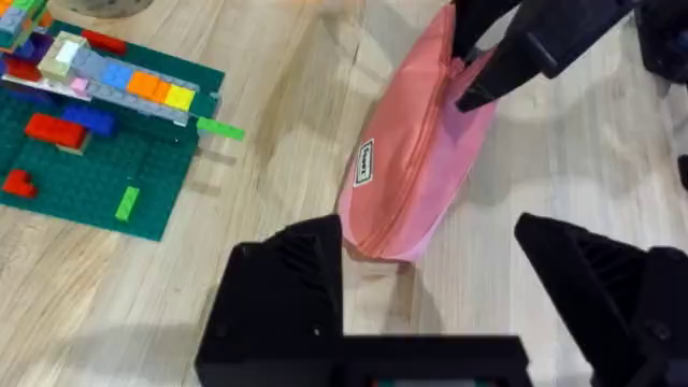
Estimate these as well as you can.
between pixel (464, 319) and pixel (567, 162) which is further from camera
Pixel (567, 162) is farther.
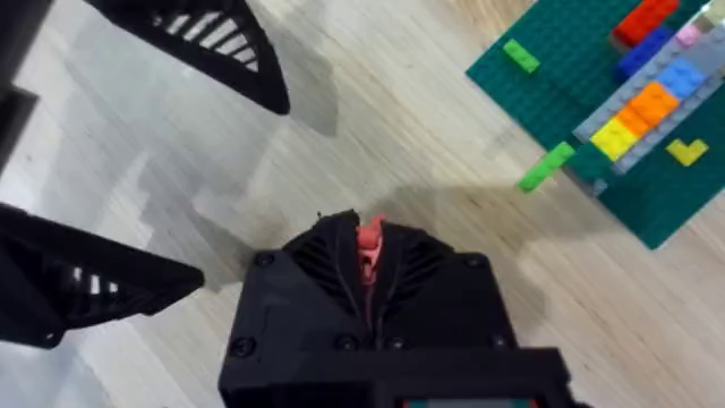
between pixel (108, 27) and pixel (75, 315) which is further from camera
Pixel (108, 27) is farther.
